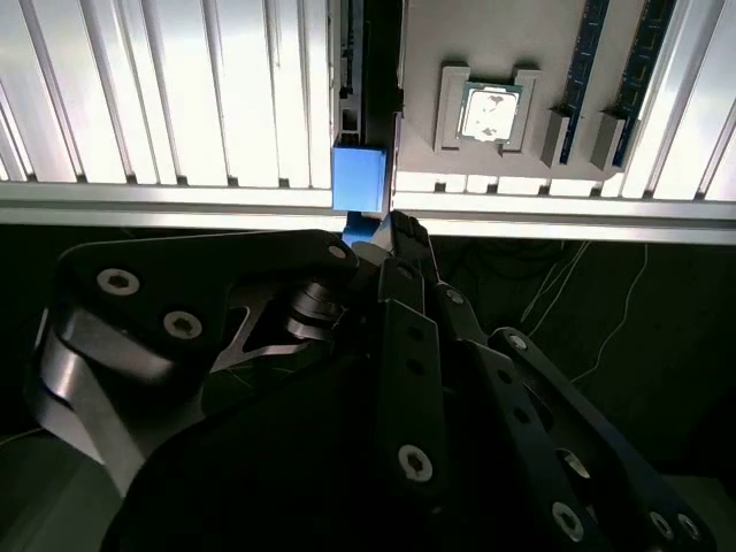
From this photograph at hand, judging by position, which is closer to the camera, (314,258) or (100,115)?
(314,258)

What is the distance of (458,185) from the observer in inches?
13.60

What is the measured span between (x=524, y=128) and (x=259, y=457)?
298mm

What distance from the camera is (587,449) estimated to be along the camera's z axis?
9.8cm

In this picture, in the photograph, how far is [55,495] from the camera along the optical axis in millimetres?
1444

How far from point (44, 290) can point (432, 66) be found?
5.057 feet

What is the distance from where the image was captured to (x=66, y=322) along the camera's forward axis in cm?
6.8

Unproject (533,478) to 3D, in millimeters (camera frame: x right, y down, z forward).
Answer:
(26, 32, 71)

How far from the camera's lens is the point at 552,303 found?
140.5 centimetres

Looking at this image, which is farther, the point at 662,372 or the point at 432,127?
the point at 662,372

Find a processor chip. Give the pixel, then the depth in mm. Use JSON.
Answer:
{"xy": [489, 112], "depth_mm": 299}

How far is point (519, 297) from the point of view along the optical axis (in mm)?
1394

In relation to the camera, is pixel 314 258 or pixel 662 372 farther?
pixel 662 372

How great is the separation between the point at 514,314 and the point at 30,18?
1.355 meters

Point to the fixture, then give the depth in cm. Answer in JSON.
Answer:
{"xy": [419, 68], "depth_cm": 29.6}

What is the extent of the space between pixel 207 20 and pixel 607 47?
258 mm

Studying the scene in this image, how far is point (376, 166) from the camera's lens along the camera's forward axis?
178 millimetres

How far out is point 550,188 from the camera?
0.346 metres

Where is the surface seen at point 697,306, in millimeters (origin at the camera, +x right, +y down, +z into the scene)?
(1037, 102, 1409)
